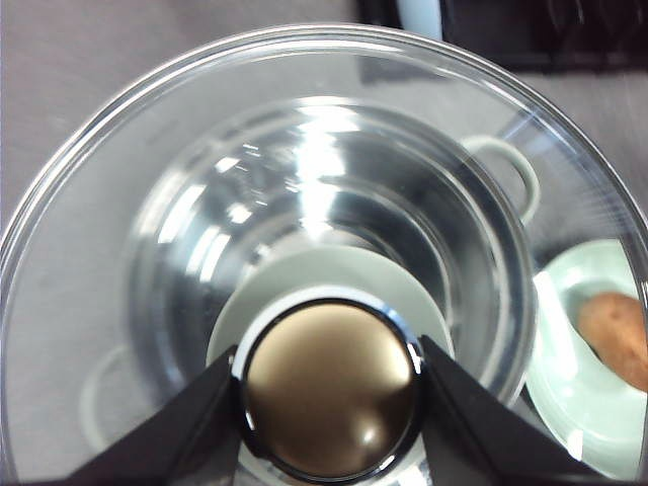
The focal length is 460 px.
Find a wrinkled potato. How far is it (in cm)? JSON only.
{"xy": [611, 318], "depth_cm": 38.3}
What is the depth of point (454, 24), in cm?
49.2
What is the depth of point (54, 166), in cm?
16.4
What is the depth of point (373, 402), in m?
0.10
